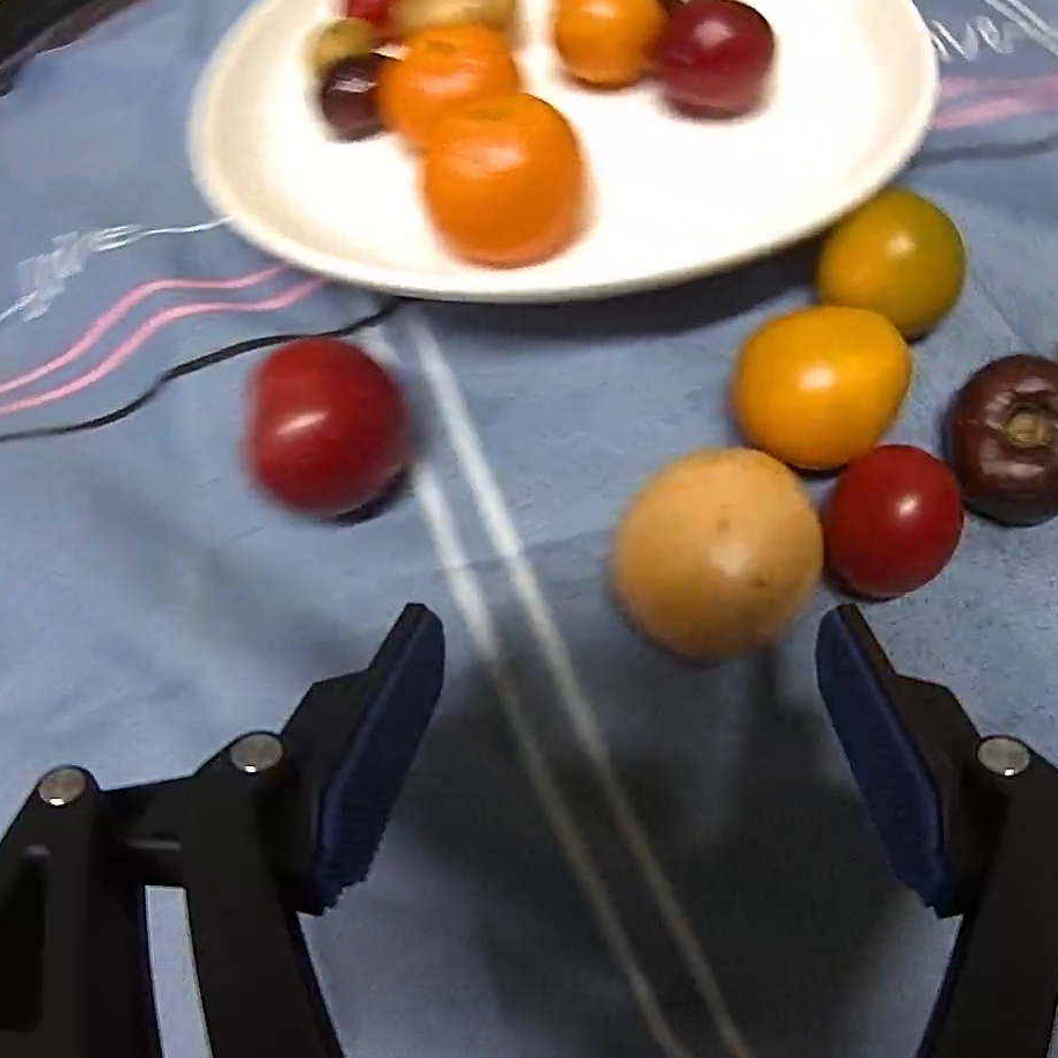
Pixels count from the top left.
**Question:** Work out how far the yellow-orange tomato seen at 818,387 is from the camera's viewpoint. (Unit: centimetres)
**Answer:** 14.5

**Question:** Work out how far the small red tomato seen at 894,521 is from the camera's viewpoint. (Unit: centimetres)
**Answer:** 13.7

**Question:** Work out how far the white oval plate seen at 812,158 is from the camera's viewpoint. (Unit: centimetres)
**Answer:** 20.4

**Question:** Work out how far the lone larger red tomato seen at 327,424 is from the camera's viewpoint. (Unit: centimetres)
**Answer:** 14.2

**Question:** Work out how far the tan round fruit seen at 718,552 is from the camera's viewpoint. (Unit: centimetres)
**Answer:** 13.2

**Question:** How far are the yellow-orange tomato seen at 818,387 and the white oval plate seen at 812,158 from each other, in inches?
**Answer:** 3.8

